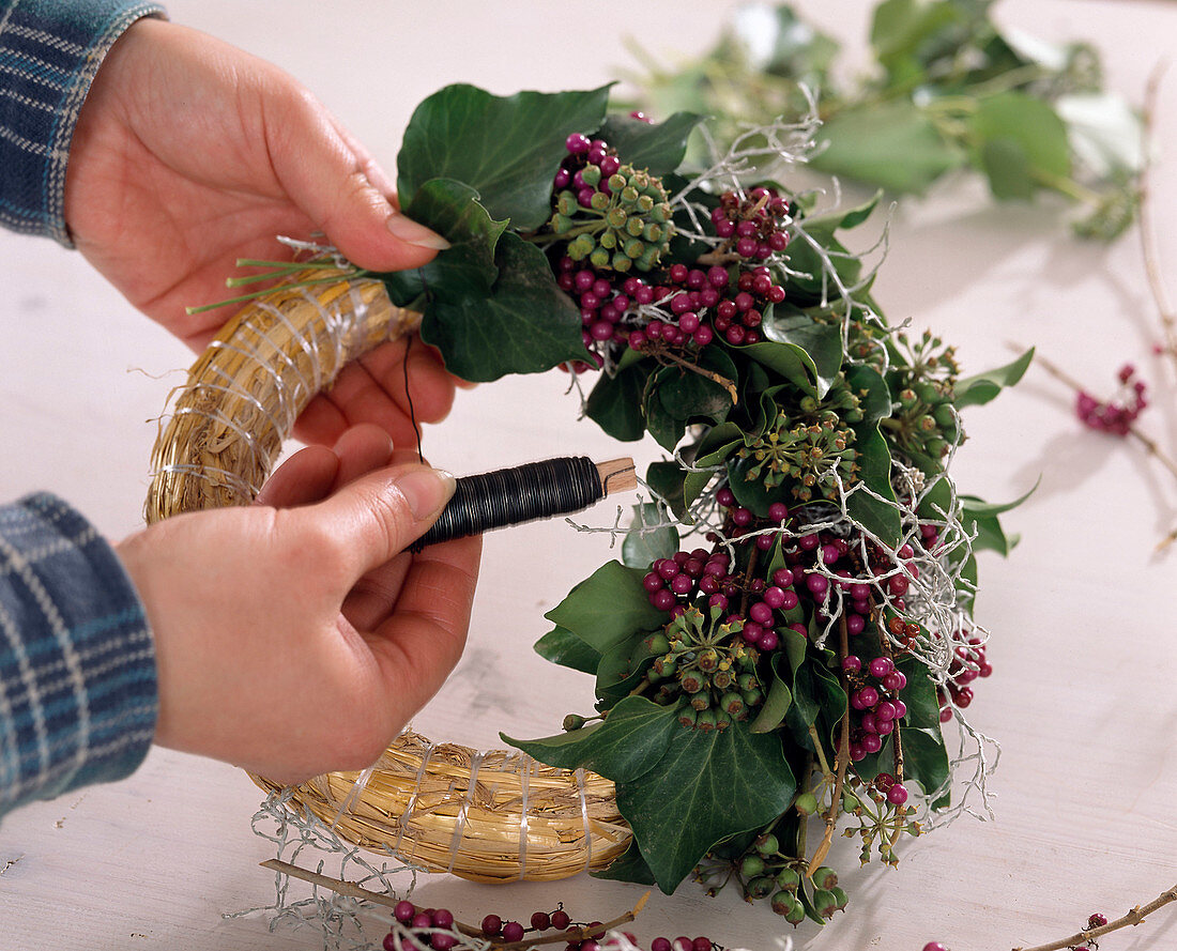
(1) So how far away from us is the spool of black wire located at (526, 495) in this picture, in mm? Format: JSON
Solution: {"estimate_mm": 552}
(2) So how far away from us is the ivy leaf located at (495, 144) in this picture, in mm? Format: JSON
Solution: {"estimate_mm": 571}
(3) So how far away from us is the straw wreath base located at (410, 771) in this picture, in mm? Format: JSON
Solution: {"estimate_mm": 512}
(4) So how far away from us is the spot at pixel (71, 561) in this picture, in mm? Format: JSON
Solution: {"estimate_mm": 453}
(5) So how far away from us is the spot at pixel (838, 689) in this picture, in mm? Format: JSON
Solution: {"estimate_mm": 494}
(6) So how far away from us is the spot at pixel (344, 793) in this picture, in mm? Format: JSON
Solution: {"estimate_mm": 503}
